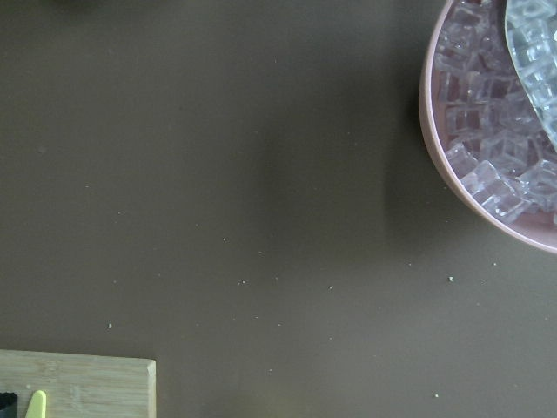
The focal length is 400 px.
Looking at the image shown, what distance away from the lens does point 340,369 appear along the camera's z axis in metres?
0.344

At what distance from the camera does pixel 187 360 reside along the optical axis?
0.349 metres

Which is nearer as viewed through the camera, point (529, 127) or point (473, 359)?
point (529, 127)

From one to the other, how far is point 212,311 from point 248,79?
19.9cm

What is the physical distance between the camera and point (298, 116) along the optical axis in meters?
0.335

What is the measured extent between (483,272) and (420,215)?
2.77 inches

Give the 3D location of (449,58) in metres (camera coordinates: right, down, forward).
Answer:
(0.118, -0.103, 0.279)

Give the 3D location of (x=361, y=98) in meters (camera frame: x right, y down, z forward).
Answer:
(0.068, -0.090, 0.332)

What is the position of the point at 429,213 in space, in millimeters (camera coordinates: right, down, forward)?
(124, 5, 334)

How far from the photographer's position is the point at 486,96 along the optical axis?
0.942ft

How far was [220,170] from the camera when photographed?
13.41 inches

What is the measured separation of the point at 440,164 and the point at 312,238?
13.1 cm

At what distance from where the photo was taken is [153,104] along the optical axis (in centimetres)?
34.0

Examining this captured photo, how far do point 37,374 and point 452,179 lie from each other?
1.174 feet

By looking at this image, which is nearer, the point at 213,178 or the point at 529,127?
the point at 529,127

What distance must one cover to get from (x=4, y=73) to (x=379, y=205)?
1.113ft

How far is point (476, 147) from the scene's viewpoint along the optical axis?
287 mm

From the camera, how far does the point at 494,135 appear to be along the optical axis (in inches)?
10.97

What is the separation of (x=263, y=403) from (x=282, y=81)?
27.5 centimetres

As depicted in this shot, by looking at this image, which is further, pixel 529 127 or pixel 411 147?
pixel 411 147

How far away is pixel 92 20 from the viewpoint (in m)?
0.339
